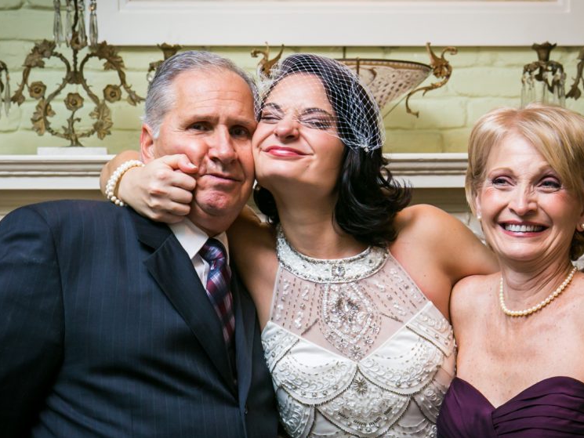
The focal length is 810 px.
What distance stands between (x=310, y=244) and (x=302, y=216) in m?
0.08

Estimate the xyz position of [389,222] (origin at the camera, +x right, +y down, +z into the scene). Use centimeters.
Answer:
(24, 1, 200)

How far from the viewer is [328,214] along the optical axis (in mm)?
1996

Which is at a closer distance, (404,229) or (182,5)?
(404,229)

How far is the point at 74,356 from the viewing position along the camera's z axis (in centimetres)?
163

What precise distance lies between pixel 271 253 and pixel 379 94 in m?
0.71

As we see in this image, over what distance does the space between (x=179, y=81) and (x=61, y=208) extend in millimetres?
391

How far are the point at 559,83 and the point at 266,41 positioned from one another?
96 centimetres

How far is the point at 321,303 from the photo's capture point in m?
1.94

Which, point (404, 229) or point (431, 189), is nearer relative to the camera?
point (404, 229)

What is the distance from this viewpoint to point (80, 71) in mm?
2623

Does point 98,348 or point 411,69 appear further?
point 411,69

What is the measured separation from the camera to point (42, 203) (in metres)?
1.72

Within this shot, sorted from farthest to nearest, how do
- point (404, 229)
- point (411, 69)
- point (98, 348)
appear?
point (411, 69) > point (404, 229) > point (98, 348)

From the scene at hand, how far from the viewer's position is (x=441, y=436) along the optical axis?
1822 mm

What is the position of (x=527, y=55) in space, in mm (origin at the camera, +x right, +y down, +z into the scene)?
(814, -565, 2801)

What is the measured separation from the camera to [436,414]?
188 centimetres

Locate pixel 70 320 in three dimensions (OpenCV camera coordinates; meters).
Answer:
(-0.44, 0.20, 1.62)

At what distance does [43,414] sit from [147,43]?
149cm

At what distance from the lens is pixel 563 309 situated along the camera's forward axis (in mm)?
1721

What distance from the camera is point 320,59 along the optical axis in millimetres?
1968

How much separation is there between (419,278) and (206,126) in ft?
2.07

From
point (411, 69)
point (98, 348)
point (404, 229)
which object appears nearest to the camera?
point (98, 348)
